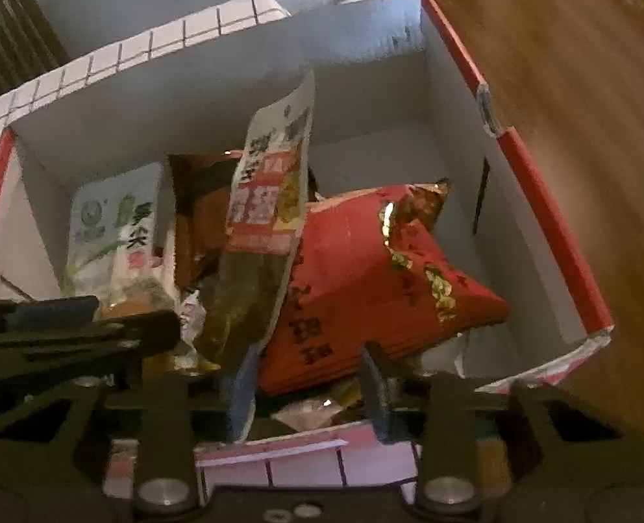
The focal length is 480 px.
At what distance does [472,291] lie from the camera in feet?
0.600

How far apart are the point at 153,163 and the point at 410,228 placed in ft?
0.659

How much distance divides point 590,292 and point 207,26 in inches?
17.21

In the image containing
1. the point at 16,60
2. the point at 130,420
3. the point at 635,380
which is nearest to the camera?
the point at 130,420

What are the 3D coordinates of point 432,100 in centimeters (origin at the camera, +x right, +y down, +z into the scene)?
(7.1, -10.3, 29.4)

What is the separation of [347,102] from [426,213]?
0.129 meters

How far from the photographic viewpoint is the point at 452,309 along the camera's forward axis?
0.594 ft

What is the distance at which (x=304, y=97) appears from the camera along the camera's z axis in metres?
0.207

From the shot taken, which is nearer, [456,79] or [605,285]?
[456,79]

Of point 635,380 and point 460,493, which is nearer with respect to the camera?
point 460,493

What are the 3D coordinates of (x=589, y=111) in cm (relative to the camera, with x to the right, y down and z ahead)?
(79.1, -43.0, 121.6)

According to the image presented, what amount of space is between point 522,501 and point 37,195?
32.3 centimetres

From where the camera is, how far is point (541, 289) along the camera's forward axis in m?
0.173

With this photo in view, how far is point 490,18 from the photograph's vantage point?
1485 millimetres

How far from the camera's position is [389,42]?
0.264 meters

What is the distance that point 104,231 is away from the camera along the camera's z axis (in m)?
0.298

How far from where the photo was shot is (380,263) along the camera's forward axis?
177 millimetres

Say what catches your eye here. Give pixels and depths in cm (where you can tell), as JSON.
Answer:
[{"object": "small wrapper", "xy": [313, 408]}, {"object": "red bag", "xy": [372, 278], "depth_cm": 17.8}, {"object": "box", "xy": [547, 213], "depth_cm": 16.4}]
